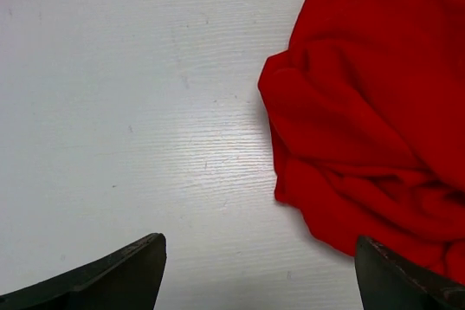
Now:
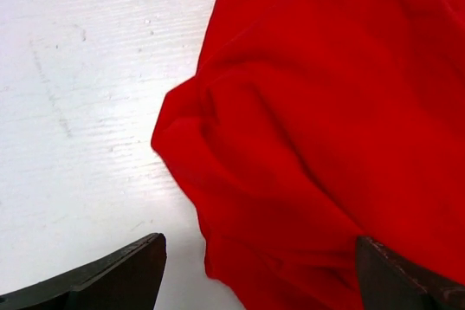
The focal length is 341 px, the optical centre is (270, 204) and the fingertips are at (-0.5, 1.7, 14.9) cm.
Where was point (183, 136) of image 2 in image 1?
[285, 78]
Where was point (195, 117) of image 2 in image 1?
[293, 68]
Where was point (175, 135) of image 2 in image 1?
[278, 77]
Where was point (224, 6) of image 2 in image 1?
[314, 2]
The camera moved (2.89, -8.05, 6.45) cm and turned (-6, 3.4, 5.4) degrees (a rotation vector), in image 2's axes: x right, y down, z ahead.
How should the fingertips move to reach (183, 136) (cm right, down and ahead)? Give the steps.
In image 1: (285, 78)
Lens distortion: small
Corrected for the turn = (285, 78) rotated by (6, -3.4, -5.4) degrees = (251, 36)
Shift in y = 36 - 136 = -100 px
Pixels from centre = 36 - 204 = -168 px
Depth = (focal length * move down - pixels from centre * move ahead) / shift = (341 * (-8.05) - (-168) * 6.45) / (-100) = (-2745.05 - (-1083.6)) / (-100) = -1661.45 / (-100) = 16.6 cm
Right of the camera = (x - centre x) * depth / focal length = (183 - 270) * 16.6 / 341 = -4.2 cm
Down from the camera = (y - centre y) * depth / focal length = (136 - 204) * 16.6 / 341 = -3.3 cm
From the fingertips = (right, down, depth) - fingertips = (-4.2, -3.3, 16.6) - (-0.5, 1.7, 14.9) = (-3.7, -5.0, 1.7) cm
If I closed now, would that point be between the fingertips? no
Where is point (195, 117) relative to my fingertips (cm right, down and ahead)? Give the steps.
In image 1: (293, 68)
Lens distortion: small
Corrected for the turn = (293, 68) rotated by (6, -3.4, -5.4) degrees = (258, 24)
Shift in y = 24 - 117 = -93 px
Pixels from centre = 24 - 204 = -180 px
Depth = (focal length * move down - pixels from centre * move ahead) / shift = (341 * (-8.05) - (-180) * 6.45) / (-93) = (-2745.05 - (-1161)) / (-93) = -1584.05 / (-93) = 17.0 cm
Right of the camera = (x - centre x) * depth / focal length = (195 - 270) * 17.0 / 341 = -3.7 cm
Down from the camera = (y - centre y) * depth / focal length = (117 - 204) * 17.0 / 341 = -4.3 cm
From the fingertips = (right, down, depth) - fingertips = (-3.7, -4.3, 17.0) - (-0.5, 1.7, 14.9) = (-3.2, -6.0, 2.1) cm
If I closed now, would that point be between the fingertips? no
